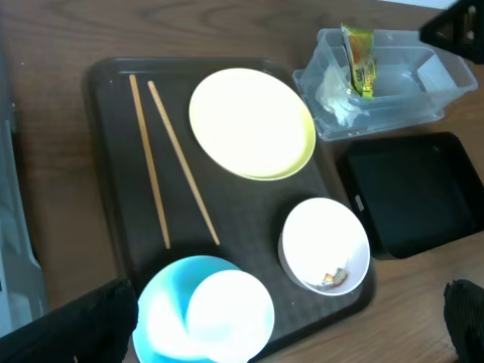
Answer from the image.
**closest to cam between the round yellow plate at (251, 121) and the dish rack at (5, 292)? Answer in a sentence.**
Between the round yellow plate at (251, 121) and the dish rack at (5, 292), the lens is nearest to the dish rack.

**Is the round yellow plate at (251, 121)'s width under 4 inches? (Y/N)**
N

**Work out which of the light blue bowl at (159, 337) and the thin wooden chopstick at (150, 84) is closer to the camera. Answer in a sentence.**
Comparing the light blue bowl at (159, 337) with the thin wooden chopstick at (150, 84), the nearer to the camera is the light blue bowl.

